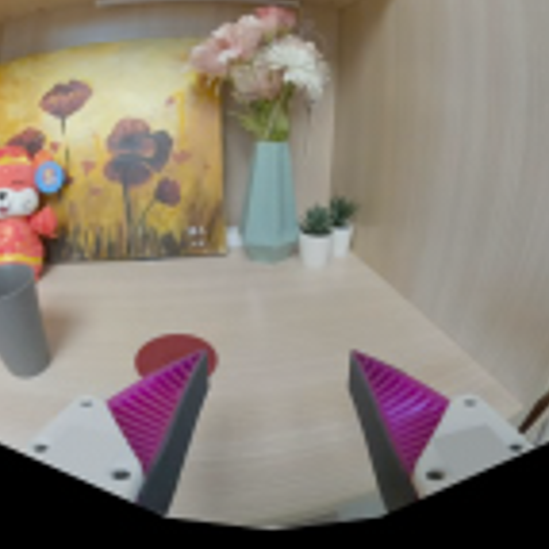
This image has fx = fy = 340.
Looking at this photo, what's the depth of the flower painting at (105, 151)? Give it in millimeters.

about 493mm

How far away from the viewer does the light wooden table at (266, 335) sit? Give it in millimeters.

about 398mm

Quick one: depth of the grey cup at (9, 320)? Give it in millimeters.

about 238mm

